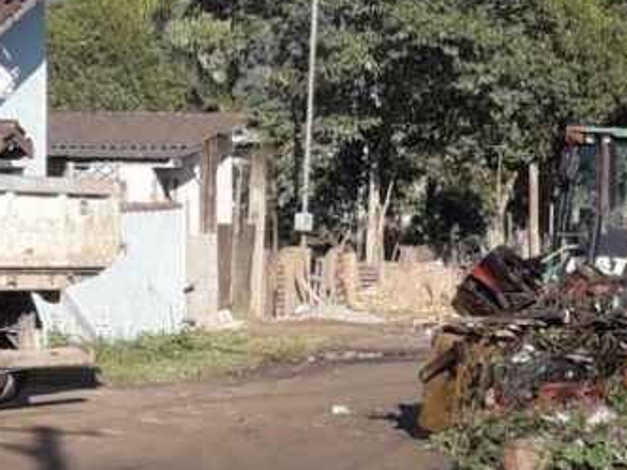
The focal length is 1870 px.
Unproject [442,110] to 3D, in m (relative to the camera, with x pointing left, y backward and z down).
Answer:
(-2.53, -36.49, -2.44)

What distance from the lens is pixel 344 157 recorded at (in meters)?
38.5

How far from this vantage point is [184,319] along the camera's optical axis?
91.5ft

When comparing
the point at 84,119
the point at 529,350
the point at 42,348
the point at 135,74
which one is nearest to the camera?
the point at 529,350

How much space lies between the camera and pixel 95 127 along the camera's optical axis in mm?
33648

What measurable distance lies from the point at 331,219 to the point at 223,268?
878cm

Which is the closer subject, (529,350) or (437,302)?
(529,350)

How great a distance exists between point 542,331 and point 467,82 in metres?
21.4

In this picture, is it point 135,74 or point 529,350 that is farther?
point 135,74

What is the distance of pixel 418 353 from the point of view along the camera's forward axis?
86.9 feet

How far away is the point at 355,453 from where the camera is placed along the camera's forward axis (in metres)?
14.9

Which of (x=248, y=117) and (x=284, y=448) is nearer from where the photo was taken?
(x=284, y=448)

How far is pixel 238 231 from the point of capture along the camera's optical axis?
32312 millimetres

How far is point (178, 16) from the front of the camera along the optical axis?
1569 inches

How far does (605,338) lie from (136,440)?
4173mm

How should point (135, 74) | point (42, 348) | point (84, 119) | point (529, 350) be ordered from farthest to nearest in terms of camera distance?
point (135, 74) > point (84, 119) > point (42, 348) > point (529, 350)

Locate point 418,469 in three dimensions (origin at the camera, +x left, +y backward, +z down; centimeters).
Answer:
(-78, -1395, 175)

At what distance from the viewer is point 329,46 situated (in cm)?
3494

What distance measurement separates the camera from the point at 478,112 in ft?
119

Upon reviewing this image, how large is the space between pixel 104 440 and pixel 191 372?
6.68m

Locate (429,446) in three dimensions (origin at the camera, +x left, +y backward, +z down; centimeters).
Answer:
(-83, -1337, 152)

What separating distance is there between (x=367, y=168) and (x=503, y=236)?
7252 mm

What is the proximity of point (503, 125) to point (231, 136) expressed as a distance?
19.3 feet
